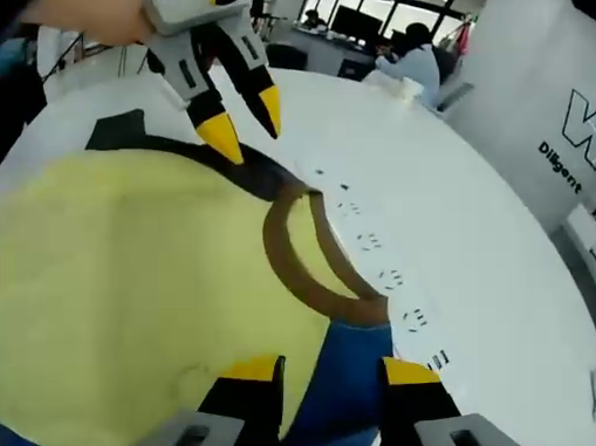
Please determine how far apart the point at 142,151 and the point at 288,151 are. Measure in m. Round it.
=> 0.17
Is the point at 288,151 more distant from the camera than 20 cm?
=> Yes.
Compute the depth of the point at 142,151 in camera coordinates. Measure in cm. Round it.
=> 20
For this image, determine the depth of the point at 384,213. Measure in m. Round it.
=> 0.26
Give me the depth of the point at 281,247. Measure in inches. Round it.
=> 8
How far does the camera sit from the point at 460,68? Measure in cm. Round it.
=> 159
